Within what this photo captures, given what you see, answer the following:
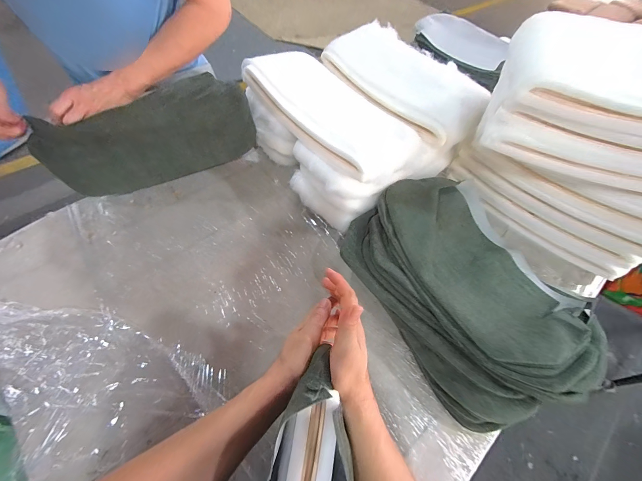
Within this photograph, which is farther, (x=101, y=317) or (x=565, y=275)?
(x=565, y=275)

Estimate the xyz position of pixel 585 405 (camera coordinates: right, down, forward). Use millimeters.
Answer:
(1161, 727, 1208)

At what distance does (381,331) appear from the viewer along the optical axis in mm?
593

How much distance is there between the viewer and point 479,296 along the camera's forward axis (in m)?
0.550

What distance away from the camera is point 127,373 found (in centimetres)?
51.6

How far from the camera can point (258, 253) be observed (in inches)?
26.51

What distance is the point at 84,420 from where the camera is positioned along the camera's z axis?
0.473 m

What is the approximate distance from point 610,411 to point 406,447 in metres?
1.398

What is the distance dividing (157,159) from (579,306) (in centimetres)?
97.7

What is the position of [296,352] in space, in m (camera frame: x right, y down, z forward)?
(-0.033, 0.148, 0.363)

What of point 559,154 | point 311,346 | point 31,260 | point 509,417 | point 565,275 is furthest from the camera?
point 565,275

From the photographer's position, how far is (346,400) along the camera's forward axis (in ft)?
1.098

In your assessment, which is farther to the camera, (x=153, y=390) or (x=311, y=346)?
(x=153, y=390)

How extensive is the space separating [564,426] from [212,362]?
59.28 inches

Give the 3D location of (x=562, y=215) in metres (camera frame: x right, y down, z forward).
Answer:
(0.581, -0.060, 0.662)

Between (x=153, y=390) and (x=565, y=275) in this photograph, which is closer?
(x=153, y=390)

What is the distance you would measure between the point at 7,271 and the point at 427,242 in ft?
2.976

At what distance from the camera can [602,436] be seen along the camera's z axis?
116.3 cm

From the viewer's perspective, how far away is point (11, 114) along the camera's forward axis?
0.522 meters

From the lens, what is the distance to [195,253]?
2.143ft

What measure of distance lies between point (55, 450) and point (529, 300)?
2.914 feet

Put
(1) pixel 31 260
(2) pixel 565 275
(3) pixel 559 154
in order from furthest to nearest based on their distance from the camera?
(2) pixel 565 275, (1) pixel 31 260, (3) pixel 559 154

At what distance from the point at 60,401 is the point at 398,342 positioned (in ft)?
2.061
